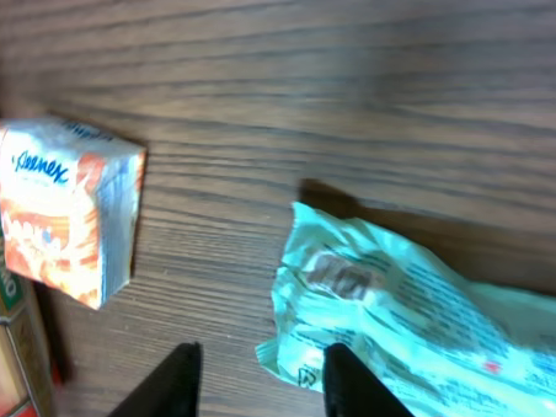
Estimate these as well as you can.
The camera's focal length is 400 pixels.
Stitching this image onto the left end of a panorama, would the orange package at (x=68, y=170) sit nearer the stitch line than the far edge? no
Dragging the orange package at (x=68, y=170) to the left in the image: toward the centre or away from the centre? away from the centre
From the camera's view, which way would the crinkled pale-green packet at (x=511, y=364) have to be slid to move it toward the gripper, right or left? left
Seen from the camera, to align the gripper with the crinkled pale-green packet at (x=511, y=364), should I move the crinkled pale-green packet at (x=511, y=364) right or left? left
